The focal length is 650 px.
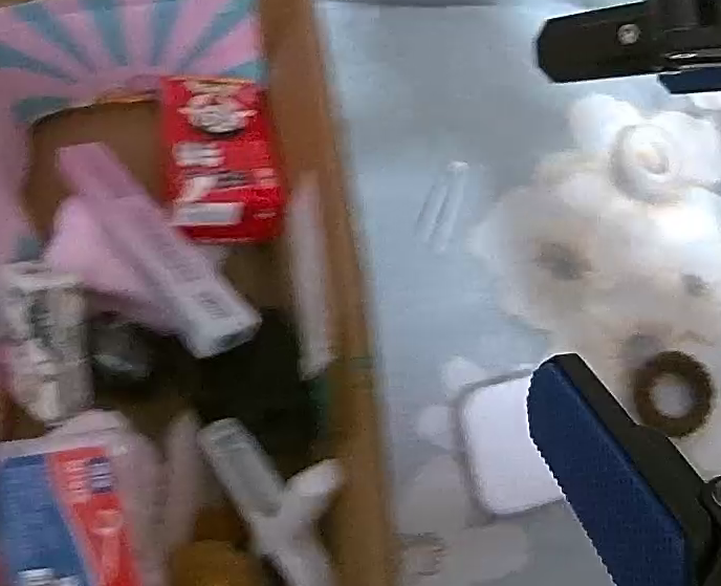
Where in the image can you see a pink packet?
(146, 254)

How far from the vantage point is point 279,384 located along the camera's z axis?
26.6 centimetres

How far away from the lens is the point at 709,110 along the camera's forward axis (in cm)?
38.4

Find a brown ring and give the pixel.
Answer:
(675, 392)

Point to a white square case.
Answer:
(508, 455)

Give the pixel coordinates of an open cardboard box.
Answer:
(347, 265)

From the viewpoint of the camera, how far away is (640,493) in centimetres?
7.9

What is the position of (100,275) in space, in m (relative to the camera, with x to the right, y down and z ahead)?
(-0.116, -0.007, 0.272)

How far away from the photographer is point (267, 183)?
0.963ft

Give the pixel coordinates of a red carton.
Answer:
[220, 161]

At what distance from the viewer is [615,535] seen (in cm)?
8.5

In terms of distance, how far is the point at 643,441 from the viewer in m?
0.087

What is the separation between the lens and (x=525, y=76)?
1.279ft

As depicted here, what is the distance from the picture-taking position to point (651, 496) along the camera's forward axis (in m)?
0.077

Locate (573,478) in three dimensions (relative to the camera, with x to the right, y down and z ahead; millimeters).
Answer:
(35, 30, 98)
